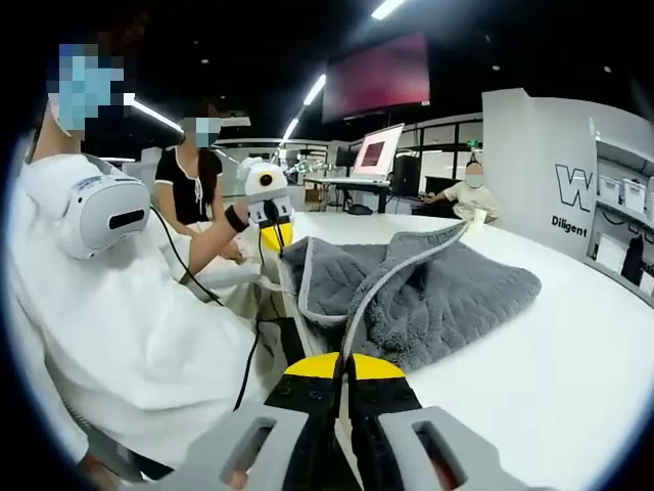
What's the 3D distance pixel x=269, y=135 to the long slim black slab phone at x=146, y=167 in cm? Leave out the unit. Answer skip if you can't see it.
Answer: skip
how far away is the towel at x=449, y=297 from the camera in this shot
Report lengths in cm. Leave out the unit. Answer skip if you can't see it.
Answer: 18.2
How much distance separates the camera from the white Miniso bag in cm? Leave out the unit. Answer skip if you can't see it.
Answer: skip
